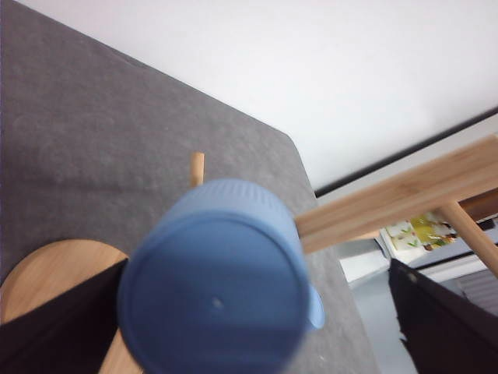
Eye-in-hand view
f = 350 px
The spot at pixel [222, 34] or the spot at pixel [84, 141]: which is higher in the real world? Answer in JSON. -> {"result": "spot at pixel [222, 34]"}
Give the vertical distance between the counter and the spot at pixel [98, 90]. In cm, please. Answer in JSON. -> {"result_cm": 0.0}
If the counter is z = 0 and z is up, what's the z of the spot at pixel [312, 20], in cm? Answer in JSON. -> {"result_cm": 23.6}
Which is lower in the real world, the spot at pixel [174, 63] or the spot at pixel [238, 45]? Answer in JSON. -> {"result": "spot at pixel [174, 63]"}
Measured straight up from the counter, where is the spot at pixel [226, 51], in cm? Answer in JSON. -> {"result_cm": 10.1}
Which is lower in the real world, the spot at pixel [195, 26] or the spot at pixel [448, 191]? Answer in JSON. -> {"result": "spot at pixel [195, 26]"}
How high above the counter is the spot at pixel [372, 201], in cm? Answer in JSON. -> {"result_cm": 28.0}
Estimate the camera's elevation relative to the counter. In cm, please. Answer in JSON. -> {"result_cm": 32.0}
